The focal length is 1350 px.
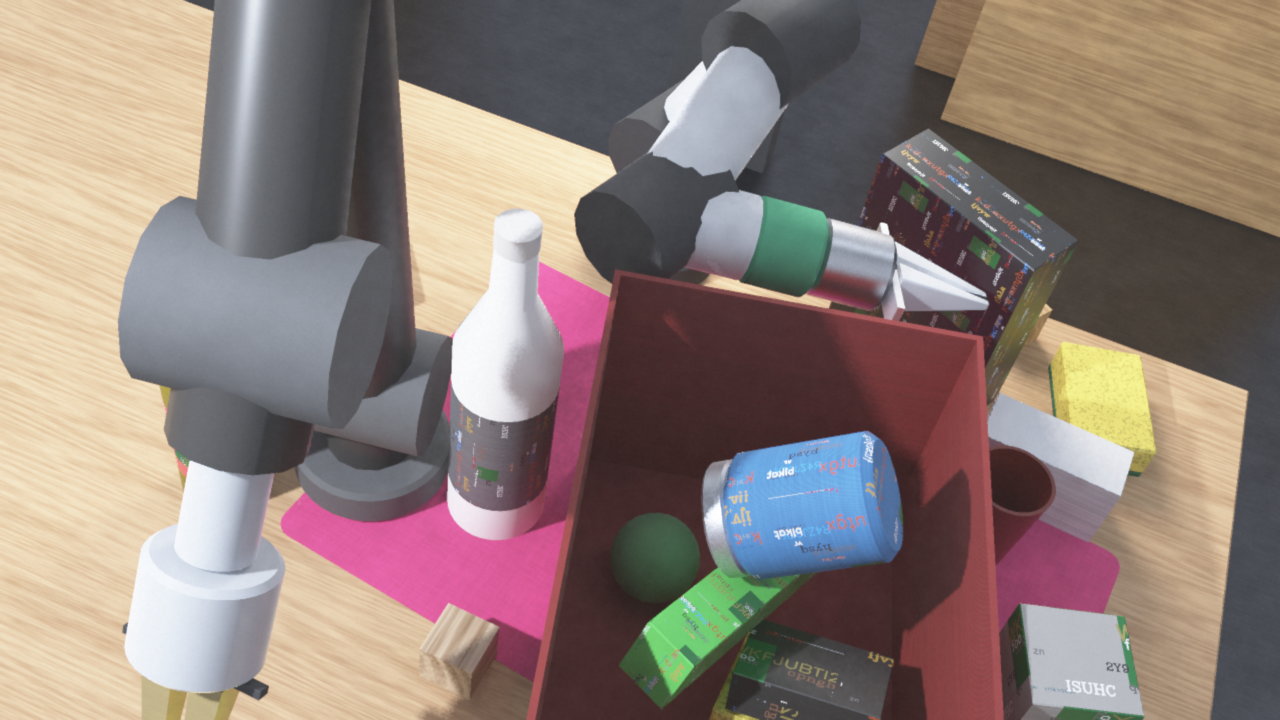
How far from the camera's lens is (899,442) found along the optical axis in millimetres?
1029

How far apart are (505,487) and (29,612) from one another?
13.59 inches

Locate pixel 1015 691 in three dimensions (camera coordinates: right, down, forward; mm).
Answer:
(226, 200, 812)

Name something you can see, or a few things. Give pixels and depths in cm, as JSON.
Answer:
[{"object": "sponge", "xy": [1104, 398], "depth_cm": 116.7}, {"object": "block", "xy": [458, 651], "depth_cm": 93.0}]

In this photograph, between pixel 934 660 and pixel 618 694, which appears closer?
pixel 934 660

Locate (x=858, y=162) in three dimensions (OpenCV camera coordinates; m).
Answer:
(0.434, -0.392, 2.677)

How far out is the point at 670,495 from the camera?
1.083m

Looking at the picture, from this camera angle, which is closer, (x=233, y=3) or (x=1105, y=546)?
(x=233, y=3)

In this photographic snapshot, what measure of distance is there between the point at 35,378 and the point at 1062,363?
0.866 m

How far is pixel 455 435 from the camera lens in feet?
3.174

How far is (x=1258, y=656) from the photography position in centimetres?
204.8

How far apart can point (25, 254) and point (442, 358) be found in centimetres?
43.5

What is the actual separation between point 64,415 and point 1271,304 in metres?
2.238

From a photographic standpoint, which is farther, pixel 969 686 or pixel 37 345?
pixel 37 345

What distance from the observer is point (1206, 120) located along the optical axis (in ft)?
8.450

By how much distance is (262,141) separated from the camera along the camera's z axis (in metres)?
0.609

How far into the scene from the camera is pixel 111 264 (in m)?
1.169

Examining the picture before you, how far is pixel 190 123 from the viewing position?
1.296 m
